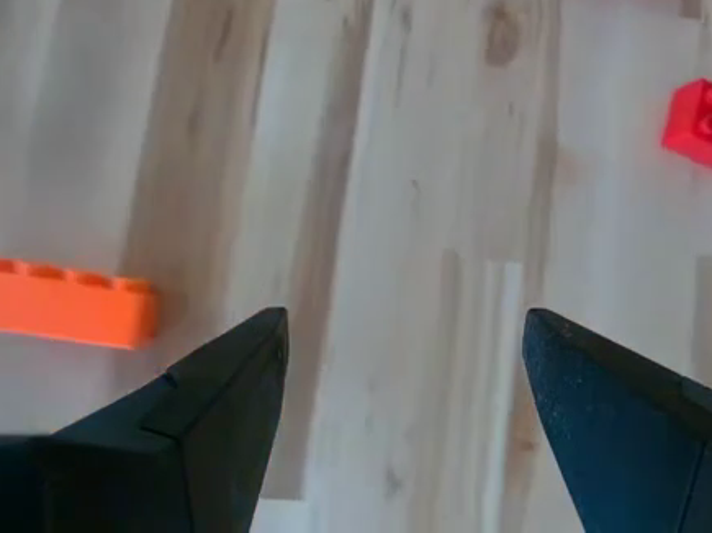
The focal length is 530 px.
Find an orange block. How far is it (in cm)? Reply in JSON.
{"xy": [46, 300], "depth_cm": 18.0}
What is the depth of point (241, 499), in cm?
7.8
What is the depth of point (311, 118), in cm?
23.6
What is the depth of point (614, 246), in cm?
26.0
